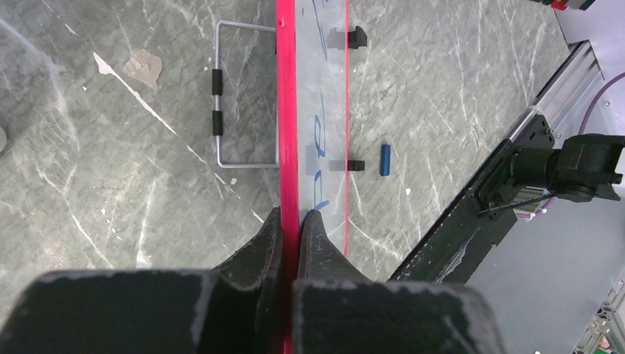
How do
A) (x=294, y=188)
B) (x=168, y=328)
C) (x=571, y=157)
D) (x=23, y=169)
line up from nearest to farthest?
(x=168, y=328), (x=294, y=188), (x=23, y=169), (x=571, y=157)

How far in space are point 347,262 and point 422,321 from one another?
54 mm

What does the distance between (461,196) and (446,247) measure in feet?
0.270

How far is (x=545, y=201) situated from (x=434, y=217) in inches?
10.24

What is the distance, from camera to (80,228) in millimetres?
298

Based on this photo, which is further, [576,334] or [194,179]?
[576,334]

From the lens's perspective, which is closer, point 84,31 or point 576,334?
point 84,31

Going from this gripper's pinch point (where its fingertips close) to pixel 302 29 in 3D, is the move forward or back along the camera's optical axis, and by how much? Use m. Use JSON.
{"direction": "back", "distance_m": 0.030}

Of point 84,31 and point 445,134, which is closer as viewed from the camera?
point 84,31

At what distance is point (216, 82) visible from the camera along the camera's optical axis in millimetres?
327

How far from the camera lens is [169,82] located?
1.035ft

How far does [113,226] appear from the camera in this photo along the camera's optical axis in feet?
1.012

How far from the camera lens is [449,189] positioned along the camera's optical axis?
484 mm

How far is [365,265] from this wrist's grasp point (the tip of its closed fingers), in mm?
314

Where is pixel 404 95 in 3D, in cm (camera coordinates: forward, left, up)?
(43.3, -12.6, 11.4)

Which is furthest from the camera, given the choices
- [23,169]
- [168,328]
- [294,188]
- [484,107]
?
[484,107]

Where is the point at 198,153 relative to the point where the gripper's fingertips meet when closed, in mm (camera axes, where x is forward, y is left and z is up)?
(184, 112, 45)

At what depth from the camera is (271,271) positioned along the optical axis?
0.077m

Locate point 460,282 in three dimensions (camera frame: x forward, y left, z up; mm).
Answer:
(505, -237, -164)

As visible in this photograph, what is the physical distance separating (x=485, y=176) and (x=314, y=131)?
451 mm

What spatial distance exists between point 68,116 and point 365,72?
1.061 ft

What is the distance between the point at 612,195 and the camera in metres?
0.403

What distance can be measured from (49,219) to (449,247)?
1.644ft

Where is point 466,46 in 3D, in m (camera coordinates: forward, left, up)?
(0.469, -0.230, 0.197)

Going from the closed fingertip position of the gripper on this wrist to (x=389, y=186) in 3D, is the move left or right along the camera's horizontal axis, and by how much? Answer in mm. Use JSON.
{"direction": "right", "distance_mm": 113}

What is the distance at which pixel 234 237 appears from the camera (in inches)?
14.08

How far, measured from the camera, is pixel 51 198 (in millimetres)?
287
